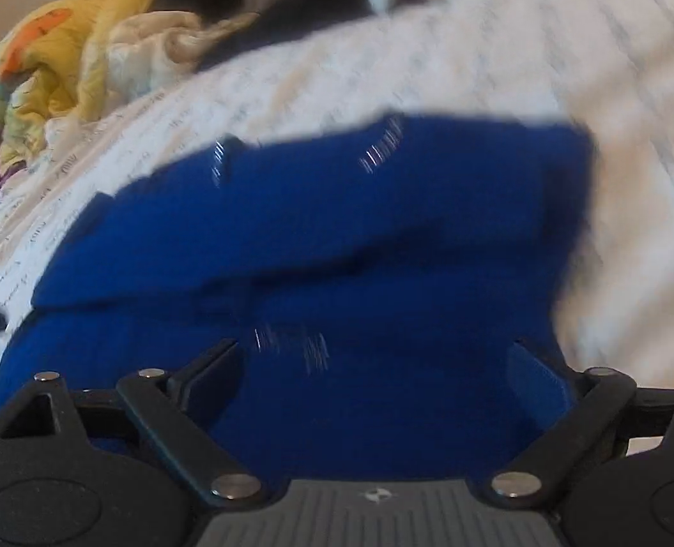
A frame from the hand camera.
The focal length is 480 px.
Determine whether the spot at pixel (581,63) is located at a distance greater than 6.9 in from the camera. yes
Guess how far the spot at pixel (86,10) is from the lens. 32.4 in
What is the distance between the spot at pixel (581,63) and the spot at pixel (329,270), measured point to point? 10.2 in
The spot at pixel (9,328) from the spot at pixel (609,190), distance? 19.8 in
What is the distance between the camera and the spot at pixel (609,190)? 8.7 in
Need depth of the spot at pixel (600,310) from the camera. 7.1 in
